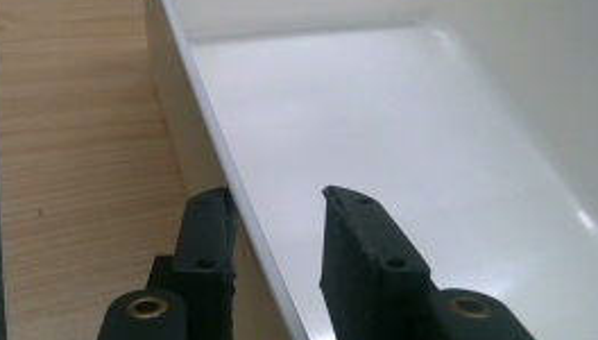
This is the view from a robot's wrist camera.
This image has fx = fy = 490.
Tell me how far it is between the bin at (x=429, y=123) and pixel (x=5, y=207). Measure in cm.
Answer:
19.9 cm.
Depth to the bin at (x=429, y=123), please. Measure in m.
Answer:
0.257 m.
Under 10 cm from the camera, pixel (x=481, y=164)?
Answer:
No.
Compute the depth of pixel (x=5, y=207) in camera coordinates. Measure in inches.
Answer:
7.1 in.
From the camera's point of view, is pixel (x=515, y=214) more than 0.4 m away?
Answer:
No.
